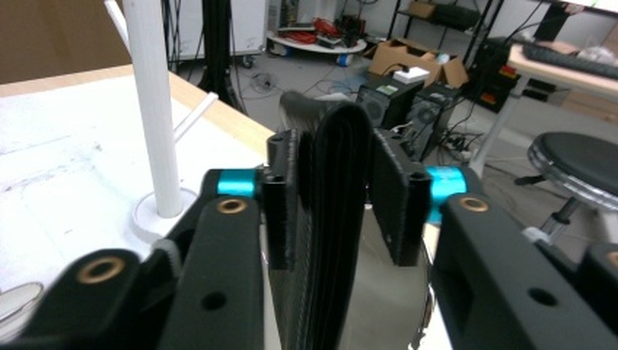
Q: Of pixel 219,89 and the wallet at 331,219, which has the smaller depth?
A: wallet at 331,219
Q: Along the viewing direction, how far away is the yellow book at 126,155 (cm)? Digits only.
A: Not found.
